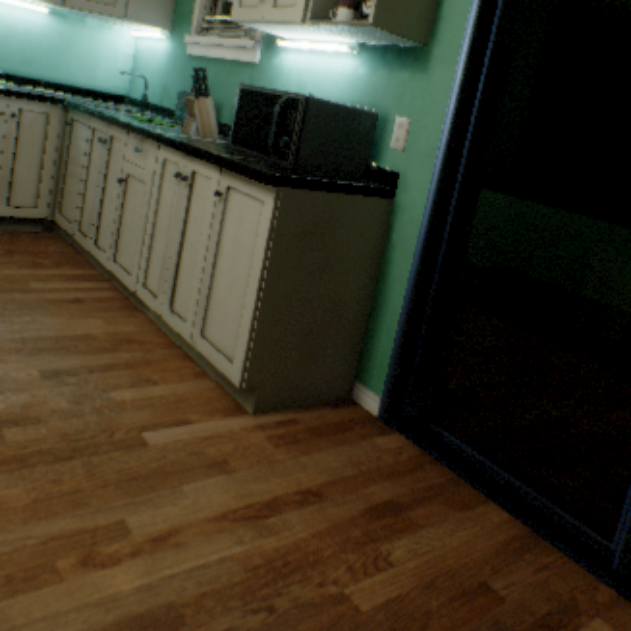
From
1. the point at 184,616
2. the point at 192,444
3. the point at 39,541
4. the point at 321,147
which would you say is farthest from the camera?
the point at 321,147

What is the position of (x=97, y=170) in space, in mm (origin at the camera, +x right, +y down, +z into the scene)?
(-1215, -837, 3459)

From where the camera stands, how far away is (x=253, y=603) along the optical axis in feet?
5.10

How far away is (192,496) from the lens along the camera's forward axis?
6.14 feet

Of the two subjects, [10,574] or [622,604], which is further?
[622,604]

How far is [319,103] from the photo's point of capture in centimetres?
219

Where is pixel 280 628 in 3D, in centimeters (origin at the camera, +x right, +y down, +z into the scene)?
(-7, 67, 150)

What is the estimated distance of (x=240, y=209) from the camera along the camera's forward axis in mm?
2272

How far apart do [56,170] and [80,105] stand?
0.57 metres

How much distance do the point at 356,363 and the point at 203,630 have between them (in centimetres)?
131

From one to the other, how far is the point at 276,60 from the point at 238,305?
144cm

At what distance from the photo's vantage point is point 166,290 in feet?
9.01

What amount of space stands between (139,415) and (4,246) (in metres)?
2.07

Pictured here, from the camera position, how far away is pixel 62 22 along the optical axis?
13.4 ft

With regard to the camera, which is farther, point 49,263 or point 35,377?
point 49,263

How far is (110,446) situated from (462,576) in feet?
3.58

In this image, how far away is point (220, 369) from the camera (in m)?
2.39

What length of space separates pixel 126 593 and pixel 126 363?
1.19 m

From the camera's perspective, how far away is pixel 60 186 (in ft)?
13.0

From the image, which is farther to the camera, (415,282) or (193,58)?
(193,58)

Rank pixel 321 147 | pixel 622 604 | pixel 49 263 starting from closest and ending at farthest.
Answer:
pixel 622 604
pixel 321 147
pixel 49 263

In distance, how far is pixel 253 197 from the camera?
2196 millimetres

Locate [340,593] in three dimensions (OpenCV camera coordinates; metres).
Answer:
(0.07, 0.65, 1.63)
